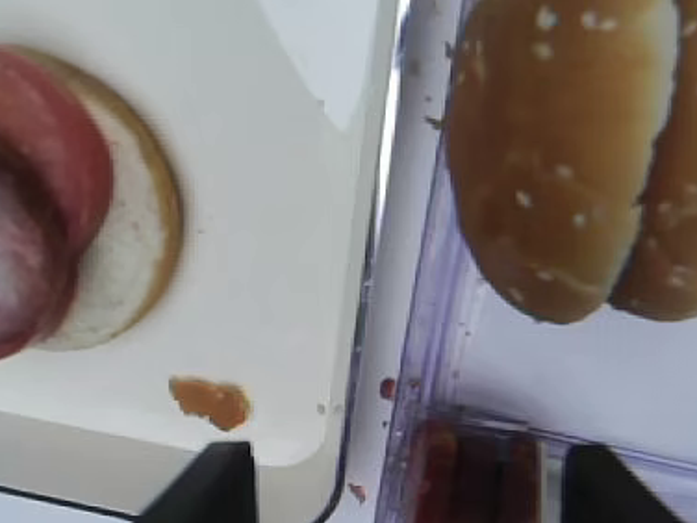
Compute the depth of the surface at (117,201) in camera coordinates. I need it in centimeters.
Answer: 24.5 cm
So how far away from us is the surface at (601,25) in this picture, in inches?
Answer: 5.2 in
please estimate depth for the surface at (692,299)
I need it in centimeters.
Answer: 16.0 cm
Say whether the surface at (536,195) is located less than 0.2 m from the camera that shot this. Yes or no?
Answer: Yes
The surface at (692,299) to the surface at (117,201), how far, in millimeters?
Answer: 151 mm
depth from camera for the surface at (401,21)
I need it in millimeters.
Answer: 206 mm
